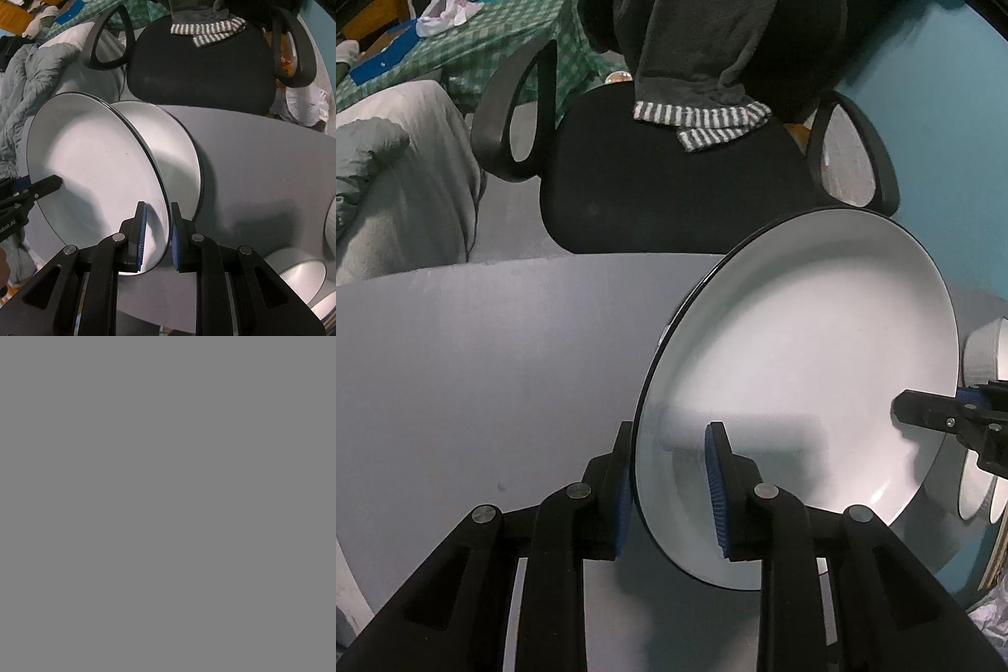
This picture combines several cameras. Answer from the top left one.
Q: Which lies at a shorter distance from the camera: point (173, 127) or the big grey table @ (278, 165)? Reply in plain English.
A: Point (173, 127), it seems.
Q: How much farther into the scene does point (219, 130) lie than point (123, 236)? Reply in plain English.
A: That's about 86 mm.
Q: How far off is point (238, 178) from whoever took this picture? Reply in plain English.
A: 158 mm from the camera.
Q: Tell which is farther away: point (125, 297) or point (145, 266). Reply in plain English.
A: point (125, 297)
